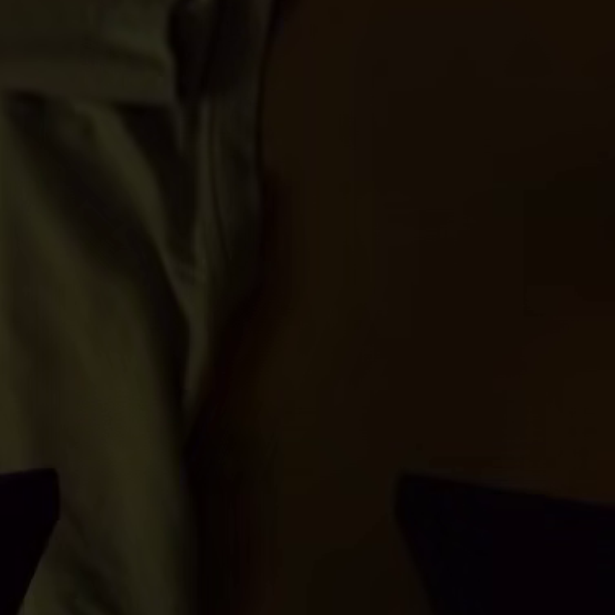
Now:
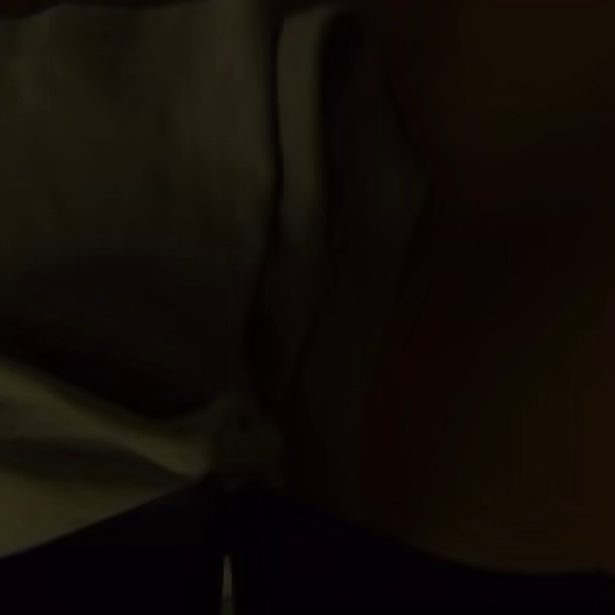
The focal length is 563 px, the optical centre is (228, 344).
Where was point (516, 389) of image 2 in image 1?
[372, 95]
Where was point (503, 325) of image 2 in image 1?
[352, 57]
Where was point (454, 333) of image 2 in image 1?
[318, 64]
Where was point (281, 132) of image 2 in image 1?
out of view
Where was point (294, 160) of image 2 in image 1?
out of view
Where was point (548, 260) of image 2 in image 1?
[377, 21]
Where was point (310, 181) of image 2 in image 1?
out of view
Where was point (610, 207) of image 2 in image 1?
out of view
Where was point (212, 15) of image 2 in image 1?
out of view
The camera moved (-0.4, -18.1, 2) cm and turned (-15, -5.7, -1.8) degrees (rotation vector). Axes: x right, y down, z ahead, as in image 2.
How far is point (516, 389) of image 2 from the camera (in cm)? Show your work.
Same point in image 1: (372, 95)
Lens distortion: too large to triangulate
Estimated depth: about 16.8 cm
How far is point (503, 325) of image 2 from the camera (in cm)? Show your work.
Same point in image 1: (352, 57)
Lens distortion: too large to triangulate
Estimated depth: about 16.5 cm
